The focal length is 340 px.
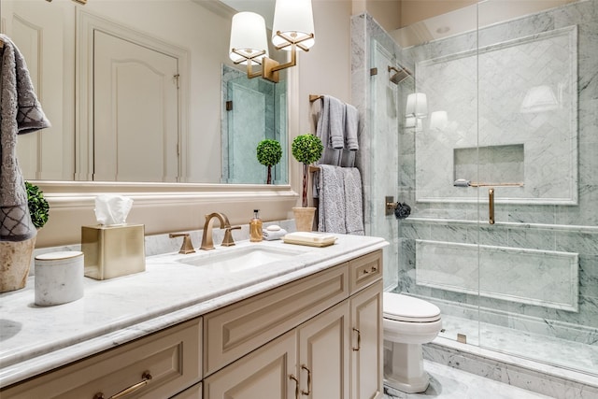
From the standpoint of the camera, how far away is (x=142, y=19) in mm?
1224

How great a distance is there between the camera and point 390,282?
2.78 meters

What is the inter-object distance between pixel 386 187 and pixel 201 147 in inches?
67.2

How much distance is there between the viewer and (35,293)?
2.21ft

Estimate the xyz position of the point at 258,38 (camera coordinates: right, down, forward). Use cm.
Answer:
(-20, -79, 167)

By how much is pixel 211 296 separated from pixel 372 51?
92.4 inches

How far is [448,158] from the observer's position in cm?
278

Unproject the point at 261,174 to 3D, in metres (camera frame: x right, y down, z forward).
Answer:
(-0.19, -0.13, 1.73)

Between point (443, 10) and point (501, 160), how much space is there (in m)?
1.42

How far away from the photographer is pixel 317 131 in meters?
2.09

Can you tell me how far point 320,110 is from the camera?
2.07 meters

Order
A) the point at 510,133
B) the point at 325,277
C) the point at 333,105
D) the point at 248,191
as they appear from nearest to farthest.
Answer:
the point at 325,277
the point at 248,191
the point at 333,105
the point at 510,133

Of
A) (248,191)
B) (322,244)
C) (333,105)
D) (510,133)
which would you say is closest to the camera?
(322,244)

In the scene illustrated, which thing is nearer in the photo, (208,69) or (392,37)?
(208,69)

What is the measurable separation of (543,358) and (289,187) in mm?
1854

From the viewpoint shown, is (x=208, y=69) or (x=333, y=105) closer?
(x=208, y=69)

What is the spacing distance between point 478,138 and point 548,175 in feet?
1.80

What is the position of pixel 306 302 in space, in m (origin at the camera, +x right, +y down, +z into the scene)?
(0.03, 0.32, 1.06)

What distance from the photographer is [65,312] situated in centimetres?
64

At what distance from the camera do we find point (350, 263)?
1.31 meters

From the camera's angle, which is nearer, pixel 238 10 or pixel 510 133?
pixel 238 10

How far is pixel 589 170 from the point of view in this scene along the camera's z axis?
92.1 inches

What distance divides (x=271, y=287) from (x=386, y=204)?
200 cm
